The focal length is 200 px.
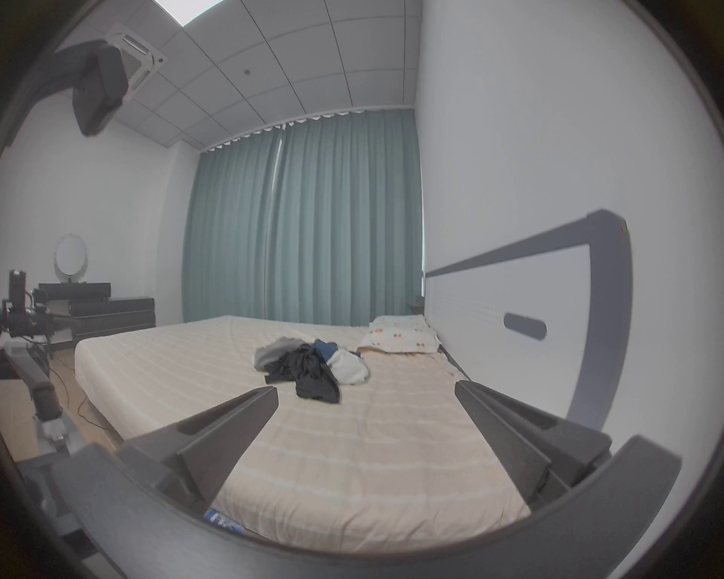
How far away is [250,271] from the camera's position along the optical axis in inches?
82.92

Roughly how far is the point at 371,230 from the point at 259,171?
1664 mm

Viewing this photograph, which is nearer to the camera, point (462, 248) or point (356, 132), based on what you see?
point (462, 248)

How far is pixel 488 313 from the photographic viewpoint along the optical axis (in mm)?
525

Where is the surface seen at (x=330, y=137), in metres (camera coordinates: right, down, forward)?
(-0.372, -1.809, 1.943)

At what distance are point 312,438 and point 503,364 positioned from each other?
0.501 metres

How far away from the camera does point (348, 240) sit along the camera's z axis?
194.7 cm

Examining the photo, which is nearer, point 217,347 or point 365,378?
point 365,378

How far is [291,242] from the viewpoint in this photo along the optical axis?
202.8 cm

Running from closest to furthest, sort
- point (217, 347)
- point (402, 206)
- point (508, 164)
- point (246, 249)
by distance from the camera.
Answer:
point (508, 164) < point (217, 347) < point (402, 206) < point (246, 249)

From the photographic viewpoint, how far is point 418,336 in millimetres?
991

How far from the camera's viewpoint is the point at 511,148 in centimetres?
34.5

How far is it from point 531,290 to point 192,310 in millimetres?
3453

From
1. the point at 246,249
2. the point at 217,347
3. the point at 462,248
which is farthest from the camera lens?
the point at 246,249

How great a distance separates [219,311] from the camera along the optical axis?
2.201 metres

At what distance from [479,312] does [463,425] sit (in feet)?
1.152

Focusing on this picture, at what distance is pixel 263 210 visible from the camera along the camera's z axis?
2067 millimetres

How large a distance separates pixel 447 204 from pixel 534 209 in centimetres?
73.2

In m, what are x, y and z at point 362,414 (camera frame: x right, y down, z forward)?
(0.001, 0.339, 0.478)

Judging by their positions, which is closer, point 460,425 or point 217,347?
point 460,425

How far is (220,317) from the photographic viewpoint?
1.666 meters

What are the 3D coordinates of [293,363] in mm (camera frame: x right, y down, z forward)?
(-261, 284, 702)

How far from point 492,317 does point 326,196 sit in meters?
1.971
